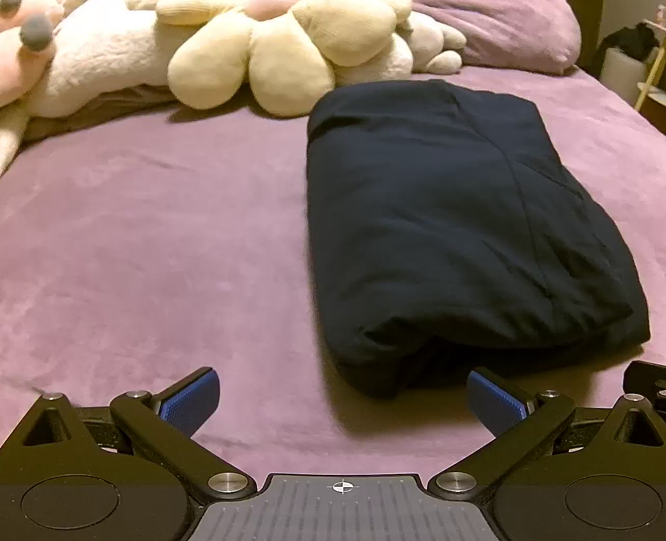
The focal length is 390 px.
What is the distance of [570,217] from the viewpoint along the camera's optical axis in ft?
0.712

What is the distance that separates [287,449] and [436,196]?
0.642ft

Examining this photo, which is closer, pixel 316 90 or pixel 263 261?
pixel 263 261

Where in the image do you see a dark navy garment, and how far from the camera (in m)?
(449,225), 0.233 m

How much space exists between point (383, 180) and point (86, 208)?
458 mm

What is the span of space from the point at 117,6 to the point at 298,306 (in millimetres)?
939

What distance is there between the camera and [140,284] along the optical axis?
363 mm

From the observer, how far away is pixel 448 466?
0.215m

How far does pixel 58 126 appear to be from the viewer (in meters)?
0.789

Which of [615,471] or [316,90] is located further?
[316,90]

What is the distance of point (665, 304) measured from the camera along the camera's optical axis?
283mm

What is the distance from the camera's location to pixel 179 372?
289mm

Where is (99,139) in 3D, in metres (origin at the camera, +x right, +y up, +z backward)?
(-0.509, 0.287, -0.690)

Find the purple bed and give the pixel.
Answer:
(134, 256)

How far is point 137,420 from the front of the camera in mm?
75

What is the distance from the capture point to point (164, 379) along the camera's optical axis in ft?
0.932

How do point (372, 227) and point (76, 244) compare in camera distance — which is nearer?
point (372, 227)

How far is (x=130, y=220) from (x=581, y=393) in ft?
1.729

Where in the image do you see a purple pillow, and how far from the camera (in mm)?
(496, 23), 742 mm

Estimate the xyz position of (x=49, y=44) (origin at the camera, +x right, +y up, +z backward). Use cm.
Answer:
(-70.3, 56.4, -63.0)
